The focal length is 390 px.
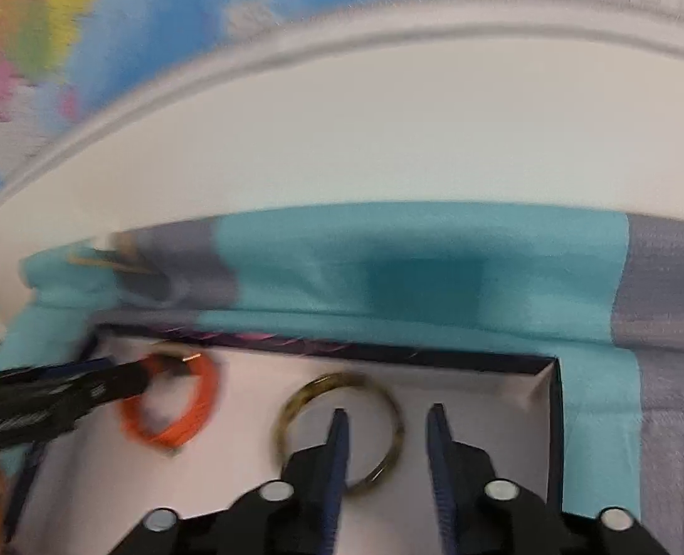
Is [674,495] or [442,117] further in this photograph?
[442,117]

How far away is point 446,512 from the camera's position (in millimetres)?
72

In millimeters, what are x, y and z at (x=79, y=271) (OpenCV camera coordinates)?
(-295, -16, 358)

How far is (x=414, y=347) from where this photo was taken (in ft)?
0.509

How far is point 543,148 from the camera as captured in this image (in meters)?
0.164

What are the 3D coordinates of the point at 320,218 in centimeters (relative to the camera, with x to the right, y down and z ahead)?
(-1.3, -3.6, 23.0)

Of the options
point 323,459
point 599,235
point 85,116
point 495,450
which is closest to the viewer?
point 323,459

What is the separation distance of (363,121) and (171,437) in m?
0.192

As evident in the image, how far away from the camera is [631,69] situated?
0.387 ft

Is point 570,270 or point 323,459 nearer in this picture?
point 323,459

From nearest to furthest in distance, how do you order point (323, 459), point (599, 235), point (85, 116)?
point (323, 459), point (599, 235), point (85, 116)

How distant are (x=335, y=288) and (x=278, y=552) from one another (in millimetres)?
188

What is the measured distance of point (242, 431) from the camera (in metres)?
0.180

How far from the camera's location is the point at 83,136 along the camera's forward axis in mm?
252

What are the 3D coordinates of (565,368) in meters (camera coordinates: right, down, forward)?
(0.103, 0.040, 0.153)

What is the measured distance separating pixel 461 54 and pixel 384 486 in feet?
0.635

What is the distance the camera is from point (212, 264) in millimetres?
273

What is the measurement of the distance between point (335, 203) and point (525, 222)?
110mm

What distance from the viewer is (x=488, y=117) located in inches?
6.51

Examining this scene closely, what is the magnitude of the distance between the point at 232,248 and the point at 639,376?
0.251 metres

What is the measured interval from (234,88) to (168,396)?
185 millimetres

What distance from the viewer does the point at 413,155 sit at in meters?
0.194

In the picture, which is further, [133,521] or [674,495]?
[133,521]
